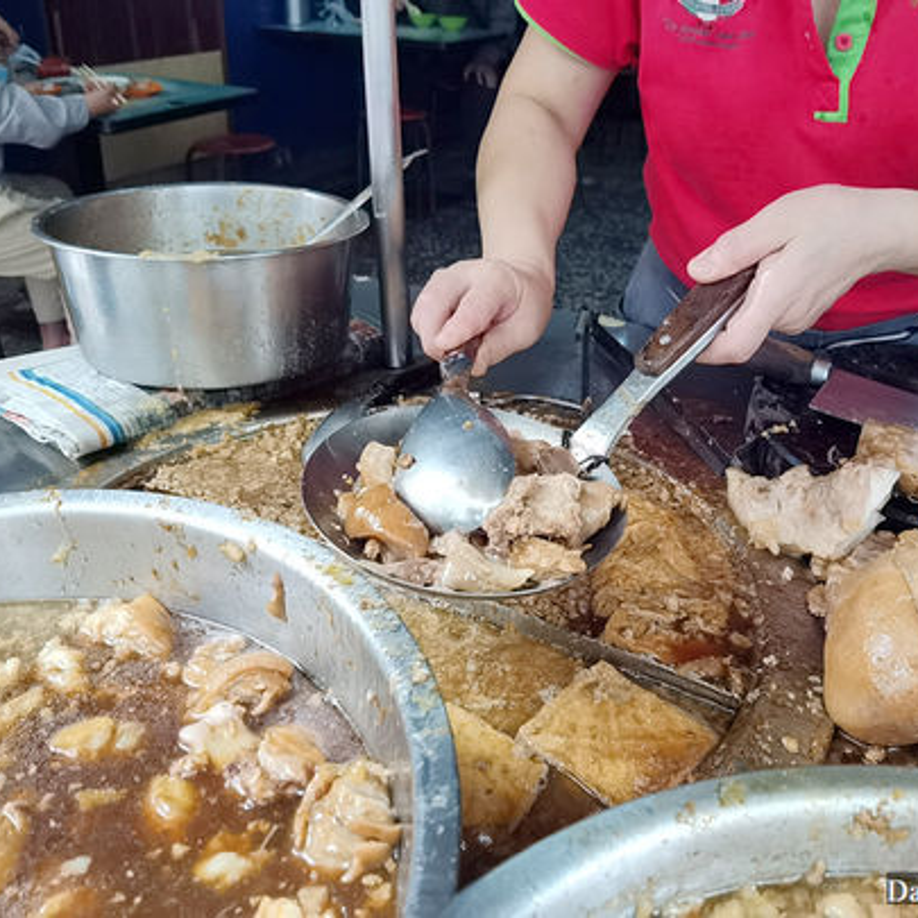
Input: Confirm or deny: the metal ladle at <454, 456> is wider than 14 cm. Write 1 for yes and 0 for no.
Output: 0
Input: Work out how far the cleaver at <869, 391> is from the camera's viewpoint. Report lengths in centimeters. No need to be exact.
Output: Roughly 105 cm.
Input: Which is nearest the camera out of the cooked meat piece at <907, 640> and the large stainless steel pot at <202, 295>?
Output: That would be the cooked meat piece.
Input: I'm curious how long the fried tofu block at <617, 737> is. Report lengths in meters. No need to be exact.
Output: 0.11 m or so.
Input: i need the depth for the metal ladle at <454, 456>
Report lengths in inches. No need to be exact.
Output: The metal ladle at <454, 456> sits about 36 in away.
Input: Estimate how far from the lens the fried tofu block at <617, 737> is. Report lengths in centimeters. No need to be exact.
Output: 81 cm or so.
